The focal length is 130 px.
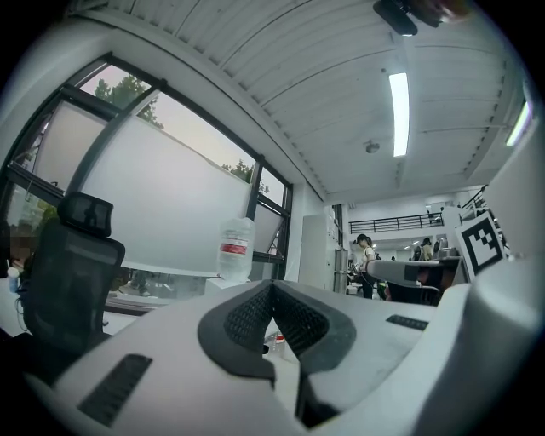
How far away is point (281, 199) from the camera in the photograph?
2.194 meters

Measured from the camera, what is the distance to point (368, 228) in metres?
4.856

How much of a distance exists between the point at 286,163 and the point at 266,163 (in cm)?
29.9

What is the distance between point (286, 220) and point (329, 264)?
38.23 inches

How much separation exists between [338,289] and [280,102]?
117.34 inches

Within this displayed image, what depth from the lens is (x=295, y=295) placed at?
0.081 m

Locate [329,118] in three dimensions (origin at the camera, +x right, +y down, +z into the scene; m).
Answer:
(0.733, -1.270, 1.298)

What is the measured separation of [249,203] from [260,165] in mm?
583

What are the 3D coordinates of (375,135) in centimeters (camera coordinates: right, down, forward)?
(145.9, -117.6, 132.4)

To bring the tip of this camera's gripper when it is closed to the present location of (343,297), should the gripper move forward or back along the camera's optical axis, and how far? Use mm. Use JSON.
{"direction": "back", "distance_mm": 37}

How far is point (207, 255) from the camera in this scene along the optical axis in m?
1.167

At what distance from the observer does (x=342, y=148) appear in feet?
5.488

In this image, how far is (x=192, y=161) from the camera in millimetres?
1043

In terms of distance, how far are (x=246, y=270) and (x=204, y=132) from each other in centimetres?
139.7

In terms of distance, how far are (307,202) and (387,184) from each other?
6.176 ft

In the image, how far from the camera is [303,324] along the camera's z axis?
0.068m

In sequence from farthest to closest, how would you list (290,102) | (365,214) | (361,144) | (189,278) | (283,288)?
(365,214) > (361,144) > (290,102) > (189,278) > (283,288)

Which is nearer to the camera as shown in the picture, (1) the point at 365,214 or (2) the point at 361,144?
(2) the point at 361,144

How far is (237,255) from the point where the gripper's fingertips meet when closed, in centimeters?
73.2

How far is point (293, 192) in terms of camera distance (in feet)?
7.460

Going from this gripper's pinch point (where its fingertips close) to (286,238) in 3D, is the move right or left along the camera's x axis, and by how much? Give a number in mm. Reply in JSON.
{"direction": "right", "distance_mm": 237}

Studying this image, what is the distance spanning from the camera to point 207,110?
1.065 meters

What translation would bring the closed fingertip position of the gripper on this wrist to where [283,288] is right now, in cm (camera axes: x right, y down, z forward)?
(0.1, 0.0, -1.6)

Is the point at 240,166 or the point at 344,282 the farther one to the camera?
the point at 344,282

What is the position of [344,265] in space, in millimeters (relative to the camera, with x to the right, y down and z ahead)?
(1324, 833, 2097)

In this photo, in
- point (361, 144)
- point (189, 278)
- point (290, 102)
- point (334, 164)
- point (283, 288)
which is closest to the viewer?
point (283, 288)

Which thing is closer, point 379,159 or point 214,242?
point 214,242
